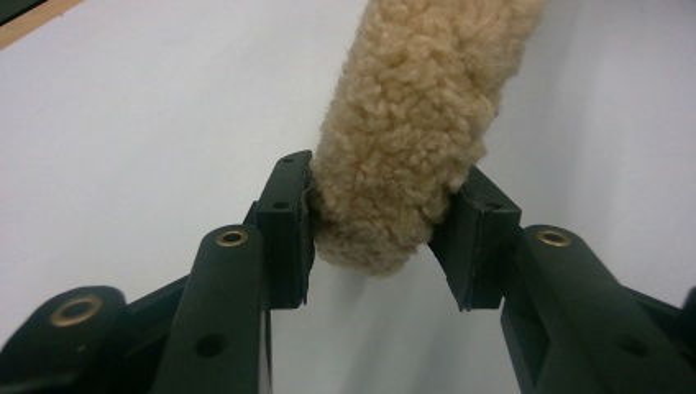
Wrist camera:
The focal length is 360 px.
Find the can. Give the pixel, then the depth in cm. Not in this picture.
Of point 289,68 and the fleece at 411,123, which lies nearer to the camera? The fleece at 411,123.
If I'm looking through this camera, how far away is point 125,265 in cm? ~16.3 centimeters.
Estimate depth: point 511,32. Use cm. ~7.1 centimeters.
